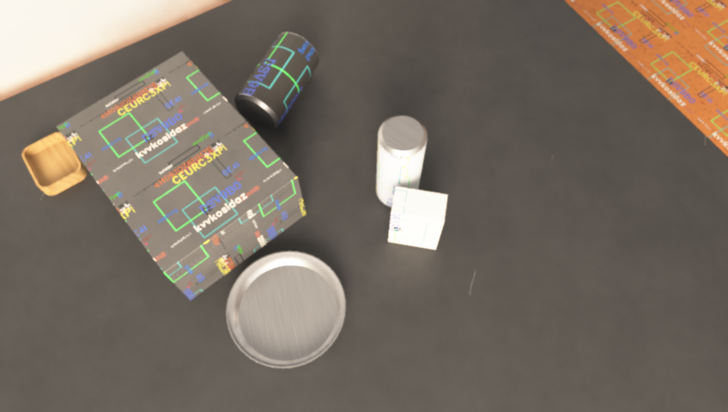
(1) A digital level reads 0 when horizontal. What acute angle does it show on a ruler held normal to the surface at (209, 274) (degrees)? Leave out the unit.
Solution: 0
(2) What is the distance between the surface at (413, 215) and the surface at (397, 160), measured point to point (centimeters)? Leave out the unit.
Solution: 6.2
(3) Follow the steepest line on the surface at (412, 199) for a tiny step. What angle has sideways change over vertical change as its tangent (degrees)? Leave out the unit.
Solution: 90
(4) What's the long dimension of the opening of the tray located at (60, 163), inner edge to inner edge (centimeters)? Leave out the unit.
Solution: 6.8
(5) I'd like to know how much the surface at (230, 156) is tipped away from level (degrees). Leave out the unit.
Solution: 0
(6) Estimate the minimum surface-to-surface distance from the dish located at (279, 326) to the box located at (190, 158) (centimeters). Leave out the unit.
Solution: 1.8
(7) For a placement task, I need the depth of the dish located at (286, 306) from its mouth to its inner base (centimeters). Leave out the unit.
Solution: 1.7
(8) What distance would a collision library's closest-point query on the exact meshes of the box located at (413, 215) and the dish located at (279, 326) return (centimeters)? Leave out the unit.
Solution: 8.0
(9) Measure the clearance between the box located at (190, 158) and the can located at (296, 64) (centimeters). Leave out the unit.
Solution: 1.9
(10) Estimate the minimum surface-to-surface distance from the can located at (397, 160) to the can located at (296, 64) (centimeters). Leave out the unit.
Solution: 14.8
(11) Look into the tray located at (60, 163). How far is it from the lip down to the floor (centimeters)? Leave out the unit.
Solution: 1.6
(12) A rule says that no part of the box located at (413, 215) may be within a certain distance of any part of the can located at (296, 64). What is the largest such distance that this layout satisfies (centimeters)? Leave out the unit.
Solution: 19.1
